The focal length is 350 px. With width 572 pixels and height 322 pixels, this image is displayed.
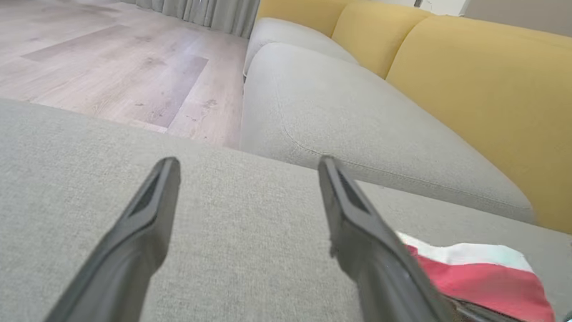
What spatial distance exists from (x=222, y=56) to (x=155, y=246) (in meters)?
2.552

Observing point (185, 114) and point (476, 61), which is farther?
point (185, 114)

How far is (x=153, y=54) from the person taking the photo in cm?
196.9

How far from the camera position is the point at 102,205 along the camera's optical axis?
25.9 cm

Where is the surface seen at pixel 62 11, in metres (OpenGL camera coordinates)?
(-1.558, 1.047, -2.215)

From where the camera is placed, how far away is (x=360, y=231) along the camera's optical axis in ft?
0.263

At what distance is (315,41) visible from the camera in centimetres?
194.8

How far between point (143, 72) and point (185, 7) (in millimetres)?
2028

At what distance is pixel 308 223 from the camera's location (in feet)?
1.080

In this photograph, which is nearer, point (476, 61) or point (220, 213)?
point (220, 213)

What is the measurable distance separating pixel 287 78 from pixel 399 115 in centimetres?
30.9

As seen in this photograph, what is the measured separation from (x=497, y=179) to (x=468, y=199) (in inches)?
5.27

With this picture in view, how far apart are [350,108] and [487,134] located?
421mm

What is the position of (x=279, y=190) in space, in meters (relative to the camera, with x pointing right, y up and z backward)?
(-0.008, -0.031, -0.370)

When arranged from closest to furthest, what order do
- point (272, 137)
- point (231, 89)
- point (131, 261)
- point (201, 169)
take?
point (131, 261)
point (201, 169)
point (272, 137)
point (231, 89)

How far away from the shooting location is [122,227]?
76 mm

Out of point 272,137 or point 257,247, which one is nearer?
point 257,247

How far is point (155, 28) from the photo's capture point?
102.83 inches

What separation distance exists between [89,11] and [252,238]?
286.5cm

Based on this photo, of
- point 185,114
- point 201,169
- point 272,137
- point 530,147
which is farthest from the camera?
point 185,114

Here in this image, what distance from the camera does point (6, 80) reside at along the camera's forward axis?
3.724 feet

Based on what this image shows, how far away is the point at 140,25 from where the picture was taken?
254.2cm

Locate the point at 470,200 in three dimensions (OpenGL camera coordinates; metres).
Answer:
(0.338, -0.073, -0.689)
